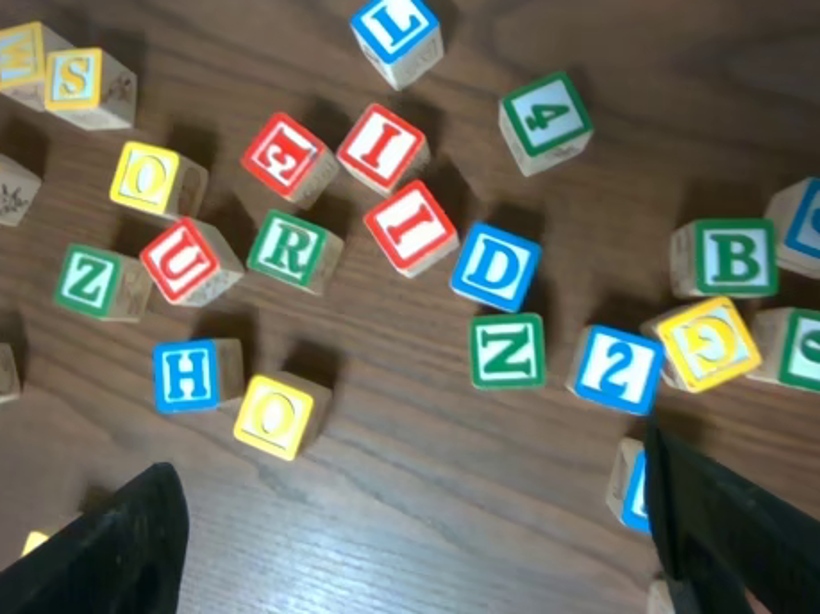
If you were aiming the camera, would you swing it left or right to put the yellow block located at (713, 354) dead centre?
right
A horizontal line sweeps down the photo from the top edge. Which of the cube located at (395, 25) or the yellow block located at (713, 354) does it touch first?
the cube
If the frame were rotated by two half-turns, where would the cube located at (395, 25) sit relative to the yellow block located at (713, 354), left or right?
left
